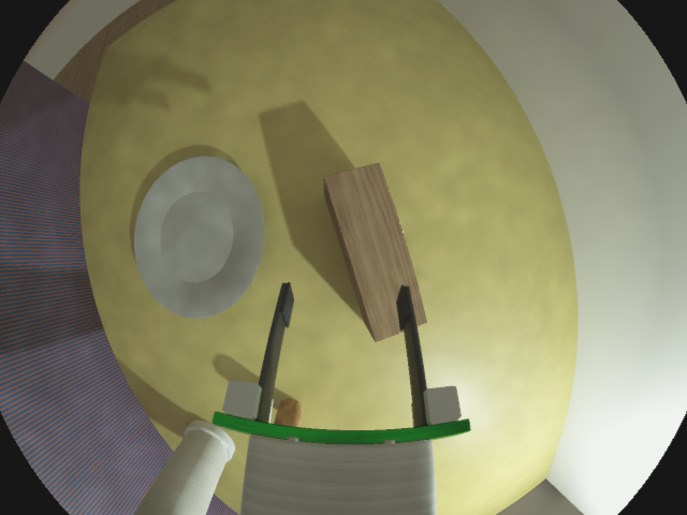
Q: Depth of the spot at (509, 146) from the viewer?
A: 300 mm
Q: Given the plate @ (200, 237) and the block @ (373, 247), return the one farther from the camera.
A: the plate
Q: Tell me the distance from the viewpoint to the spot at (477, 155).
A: 294 mm
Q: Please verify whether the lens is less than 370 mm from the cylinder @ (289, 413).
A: yes
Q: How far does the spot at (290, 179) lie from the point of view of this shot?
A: 275 mm
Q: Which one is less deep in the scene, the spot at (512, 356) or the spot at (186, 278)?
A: the spot at (186, 278)
